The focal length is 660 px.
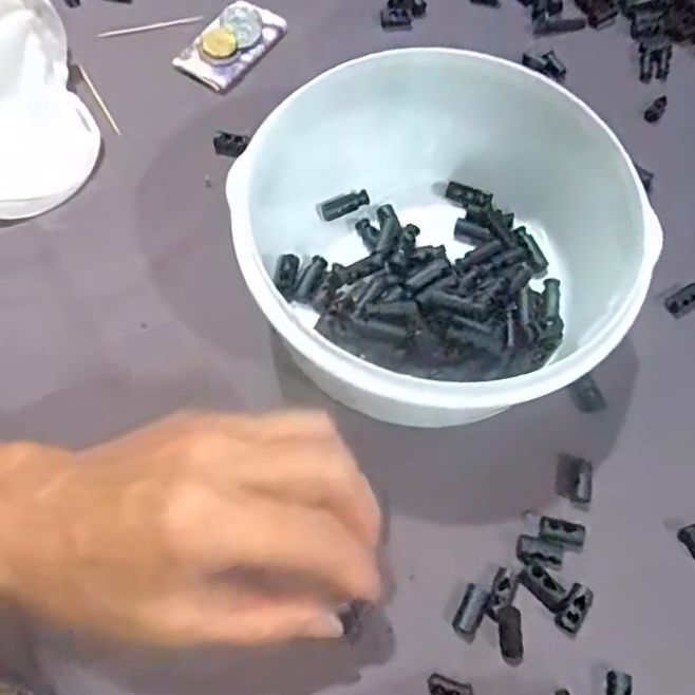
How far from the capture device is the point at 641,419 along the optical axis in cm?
30.6

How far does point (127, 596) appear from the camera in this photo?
20.0 centimetres

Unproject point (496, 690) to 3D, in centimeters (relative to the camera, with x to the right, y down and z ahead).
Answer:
(5.9, 13.5, 25.9)

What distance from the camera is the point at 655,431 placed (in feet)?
0.998

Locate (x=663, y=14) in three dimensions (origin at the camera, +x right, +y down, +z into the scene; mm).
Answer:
(190, -200, 394)

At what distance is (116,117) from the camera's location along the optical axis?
0.359 m

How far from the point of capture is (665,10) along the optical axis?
394mm

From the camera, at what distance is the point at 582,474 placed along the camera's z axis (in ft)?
0.934

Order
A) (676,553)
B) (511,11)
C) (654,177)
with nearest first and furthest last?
1. (676,553)
2. (654,177)
3. (511,11)

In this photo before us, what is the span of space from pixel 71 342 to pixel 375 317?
146mm

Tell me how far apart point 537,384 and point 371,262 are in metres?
0.117

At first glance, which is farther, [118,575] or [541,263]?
[541,263]

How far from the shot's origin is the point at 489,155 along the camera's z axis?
0.335 meters

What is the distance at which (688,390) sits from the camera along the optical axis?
310 mm

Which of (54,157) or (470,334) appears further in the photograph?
(54,157)

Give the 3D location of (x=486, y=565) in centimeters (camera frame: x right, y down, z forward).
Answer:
(5.8, 9.2, 27.6)

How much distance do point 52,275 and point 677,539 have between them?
0.314 m

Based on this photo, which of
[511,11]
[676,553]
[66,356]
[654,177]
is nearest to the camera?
[676,553]

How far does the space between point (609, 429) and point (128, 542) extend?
0.708 feet

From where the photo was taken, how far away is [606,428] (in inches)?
11.91

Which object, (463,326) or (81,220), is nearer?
(463,326)

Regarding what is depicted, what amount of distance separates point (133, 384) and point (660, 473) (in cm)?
24.6

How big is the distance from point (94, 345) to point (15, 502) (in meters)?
0.116
